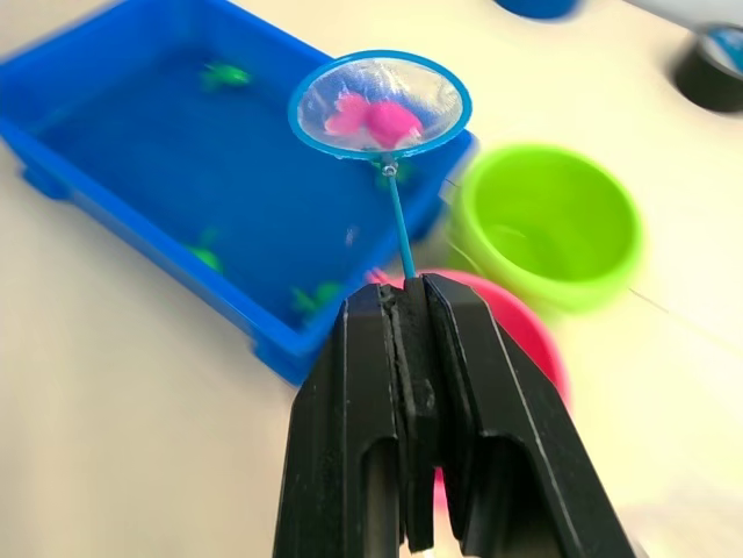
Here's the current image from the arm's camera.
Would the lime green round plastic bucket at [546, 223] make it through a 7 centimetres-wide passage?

no

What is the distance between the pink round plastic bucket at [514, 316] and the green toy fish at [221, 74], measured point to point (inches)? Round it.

I'd say 13 inches.

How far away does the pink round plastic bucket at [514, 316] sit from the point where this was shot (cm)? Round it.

I'd say 26 centimetres.

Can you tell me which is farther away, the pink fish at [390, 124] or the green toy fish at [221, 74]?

It's the green toy fish.

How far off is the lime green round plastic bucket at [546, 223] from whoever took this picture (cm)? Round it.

34 centimetres.

